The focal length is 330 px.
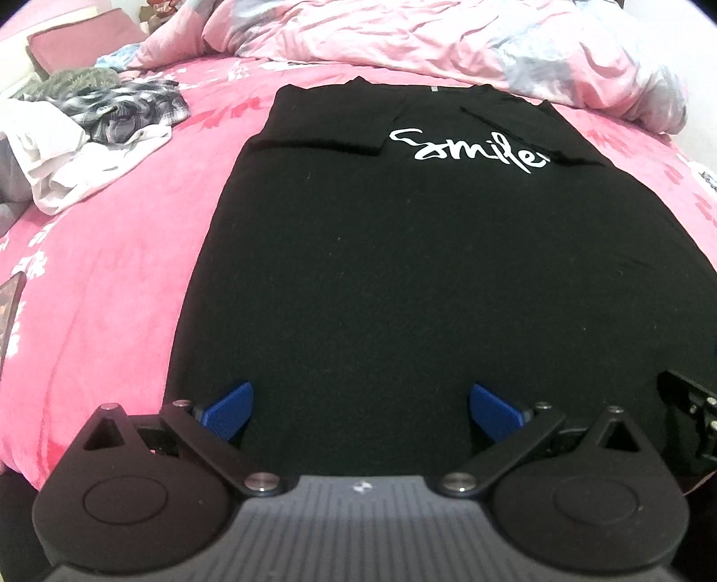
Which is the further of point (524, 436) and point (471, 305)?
point (471, 305)

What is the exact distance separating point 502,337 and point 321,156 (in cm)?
21.3

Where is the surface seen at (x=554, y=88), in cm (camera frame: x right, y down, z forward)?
(34.8, -39.0, 42.8)

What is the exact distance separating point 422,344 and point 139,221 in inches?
9.27

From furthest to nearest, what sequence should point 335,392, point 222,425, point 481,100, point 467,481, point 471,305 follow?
point 481,100, point 471,305, point 335,392, point 222,425, point 467,481

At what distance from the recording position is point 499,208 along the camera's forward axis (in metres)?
0.23

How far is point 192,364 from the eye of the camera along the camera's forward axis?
0.15 m

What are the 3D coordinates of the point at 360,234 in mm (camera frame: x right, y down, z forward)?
(0, -45, 206)

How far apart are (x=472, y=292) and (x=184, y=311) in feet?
0.52

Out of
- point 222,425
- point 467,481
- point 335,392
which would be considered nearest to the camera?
point 467,481

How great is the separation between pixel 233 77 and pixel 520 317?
25.06 inches

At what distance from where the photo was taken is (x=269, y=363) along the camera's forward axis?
0.15 m

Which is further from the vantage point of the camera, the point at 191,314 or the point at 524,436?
the point at 191,314

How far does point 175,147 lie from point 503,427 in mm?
415

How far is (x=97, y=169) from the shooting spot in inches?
10.53

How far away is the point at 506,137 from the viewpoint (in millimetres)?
319

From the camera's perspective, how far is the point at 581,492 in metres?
0.05

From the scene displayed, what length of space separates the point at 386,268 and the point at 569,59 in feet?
1.94

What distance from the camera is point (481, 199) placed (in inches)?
9.27

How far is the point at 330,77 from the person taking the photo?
0.45 metres

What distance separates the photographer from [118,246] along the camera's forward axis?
0.663 ft

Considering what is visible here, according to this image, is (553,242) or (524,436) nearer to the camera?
(524,436)

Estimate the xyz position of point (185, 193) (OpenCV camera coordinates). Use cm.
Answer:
(-14.9, -9.5, 24.3)
